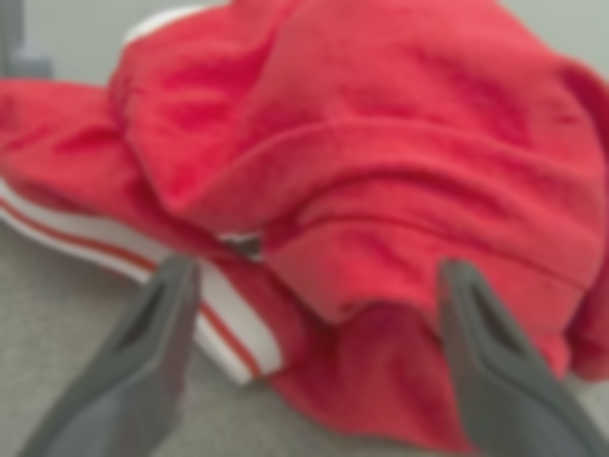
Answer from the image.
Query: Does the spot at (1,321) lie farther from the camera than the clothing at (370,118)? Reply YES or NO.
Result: YES.
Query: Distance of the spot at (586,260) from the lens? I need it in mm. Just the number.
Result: 130
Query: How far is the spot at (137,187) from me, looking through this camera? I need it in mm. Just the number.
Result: 170
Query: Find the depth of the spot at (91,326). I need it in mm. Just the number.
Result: 207
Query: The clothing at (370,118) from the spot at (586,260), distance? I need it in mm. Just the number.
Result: 57
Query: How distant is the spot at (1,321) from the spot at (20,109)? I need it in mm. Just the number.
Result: 74
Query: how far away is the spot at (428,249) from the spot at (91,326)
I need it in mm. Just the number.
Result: 133
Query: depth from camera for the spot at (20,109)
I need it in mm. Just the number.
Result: 188
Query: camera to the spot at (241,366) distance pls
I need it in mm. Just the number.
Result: 176
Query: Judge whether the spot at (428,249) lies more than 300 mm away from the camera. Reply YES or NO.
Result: NO.
